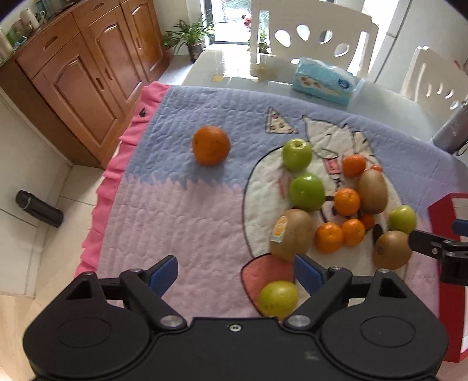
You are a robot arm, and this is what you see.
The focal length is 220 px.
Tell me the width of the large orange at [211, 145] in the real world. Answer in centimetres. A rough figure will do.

5 cm.

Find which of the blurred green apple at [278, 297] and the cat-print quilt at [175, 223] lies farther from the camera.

The cat-print quilt.

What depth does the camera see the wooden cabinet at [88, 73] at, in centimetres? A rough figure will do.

78 cm.

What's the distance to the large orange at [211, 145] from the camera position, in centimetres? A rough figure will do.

28 cm.

